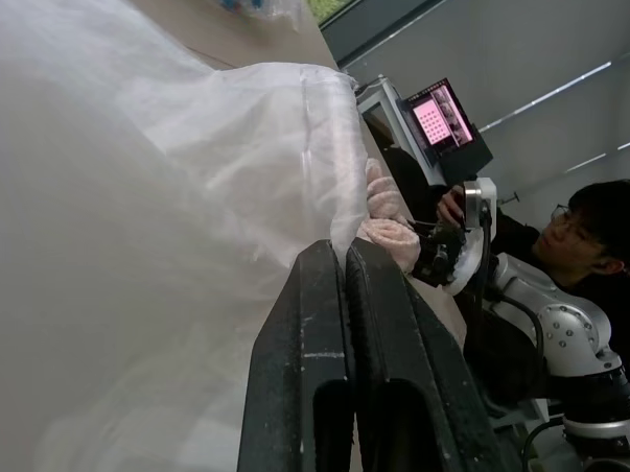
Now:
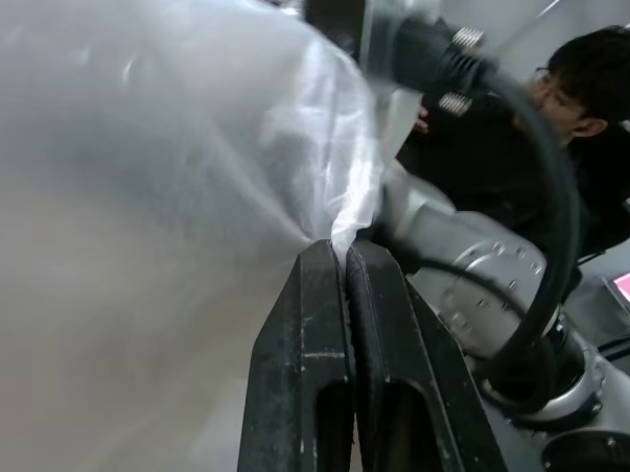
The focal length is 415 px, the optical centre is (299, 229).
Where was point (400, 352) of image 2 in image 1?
on the gripper
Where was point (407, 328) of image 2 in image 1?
on the gripper
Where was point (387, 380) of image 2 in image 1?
on the gripper
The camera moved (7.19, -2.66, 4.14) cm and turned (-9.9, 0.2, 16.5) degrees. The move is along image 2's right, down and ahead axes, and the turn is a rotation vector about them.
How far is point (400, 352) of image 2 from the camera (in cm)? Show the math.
Match in image 1: it moves with the camera, so can't triangulate
Estimated depth ≈ 6.2 cm
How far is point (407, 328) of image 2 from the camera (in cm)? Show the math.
Match in image 1: it moves with the camera, so can't triangulate
Estimated depth ≈ 6.5 cm
